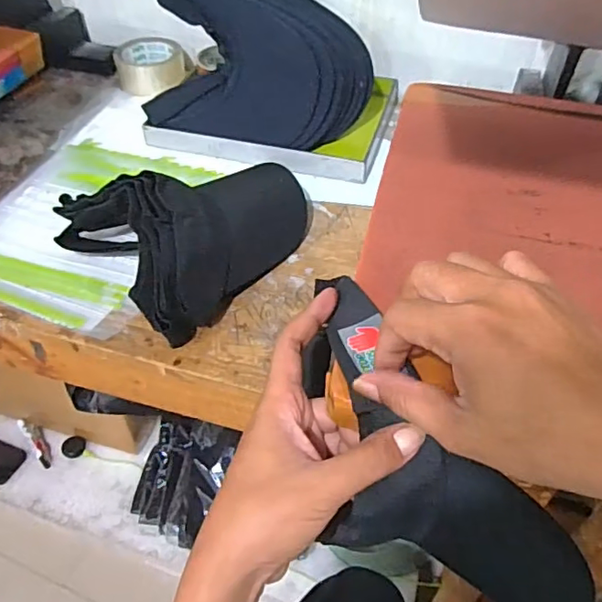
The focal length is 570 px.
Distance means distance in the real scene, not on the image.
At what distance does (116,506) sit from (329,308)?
0.932 metres

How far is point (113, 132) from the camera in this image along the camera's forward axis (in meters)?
0.783

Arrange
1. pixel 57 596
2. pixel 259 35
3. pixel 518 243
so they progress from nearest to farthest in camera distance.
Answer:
pixel 518 243 < pixel 259 35 < pixel 57 596

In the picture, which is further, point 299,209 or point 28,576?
point 28,576

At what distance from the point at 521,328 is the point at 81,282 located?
0.475 m

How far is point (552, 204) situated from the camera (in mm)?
445

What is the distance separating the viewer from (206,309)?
21.31 inches

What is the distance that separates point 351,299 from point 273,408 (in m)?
0.092

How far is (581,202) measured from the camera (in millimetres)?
446

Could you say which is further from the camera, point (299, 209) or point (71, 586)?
point (71, 586)

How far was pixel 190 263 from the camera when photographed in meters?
0.533

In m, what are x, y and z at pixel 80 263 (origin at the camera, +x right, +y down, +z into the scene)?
(-0.238, -0.041, 0.608)

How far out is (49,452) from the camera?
1195mm

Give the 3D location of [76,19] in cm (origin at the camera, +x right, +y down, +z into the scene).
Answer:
(-35.1, -44.0, 88.4)

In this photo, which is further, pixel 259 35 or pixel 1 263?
pixel 259 35

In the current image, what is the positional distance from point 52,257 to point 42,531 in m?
0.720

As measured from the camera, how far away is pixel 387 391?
0.302 metres

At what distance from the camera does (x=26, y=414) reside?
1242 mm

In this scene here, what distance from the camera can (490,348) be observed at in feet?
0.802

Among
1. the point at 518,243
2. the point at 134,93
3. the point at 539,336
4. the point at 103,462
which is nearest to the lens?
the point at 539,336

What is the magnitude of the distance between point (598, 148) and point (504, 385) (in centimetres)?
34.8

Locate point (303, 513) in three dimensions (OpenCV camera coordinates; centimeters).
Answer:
(0.1, 11.4, 30.3)

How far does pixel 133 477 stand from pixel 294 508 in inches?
37.80
